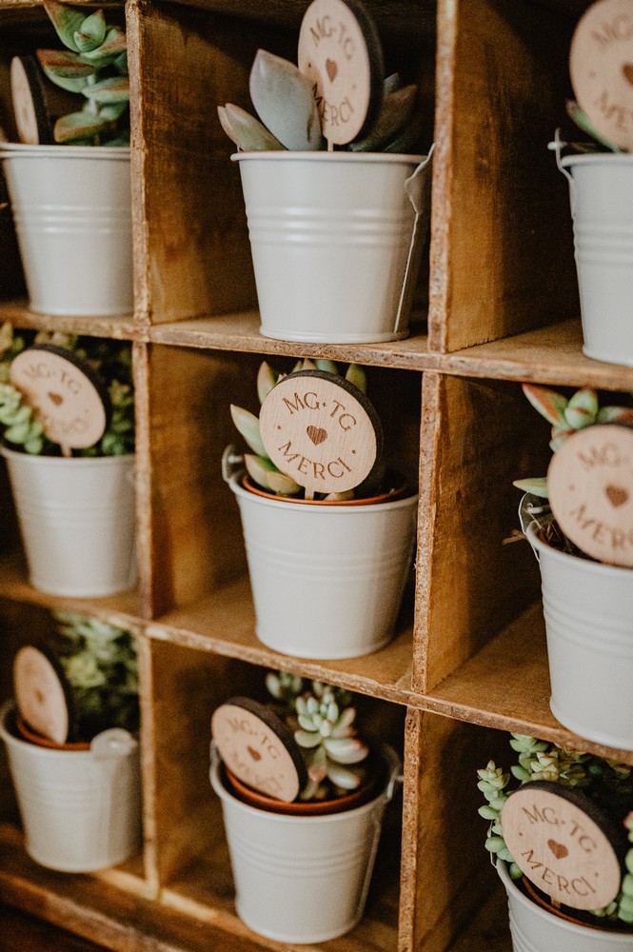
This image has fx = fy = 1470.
How far do you reckon the point at (288,267) is from the green succulent plant located at (302,112) (millimeters)? -> approximately 53 mm
Along the viewing direction, how far away is the round wooden tag located at (321,430) (millimeters)? -> approximately 523 mm
240 mm: is the green succulent plant located at (302,112) farther than that from the camera? -> yes
Could you estimate how far the white pot with plant located at (322,515) is from the camera (millimeters)? -> approximately 534 mm
Estimate the distance from the camera to the white metal bucket located at (302,863). Measure in millimeters. -> approximately 572 mm
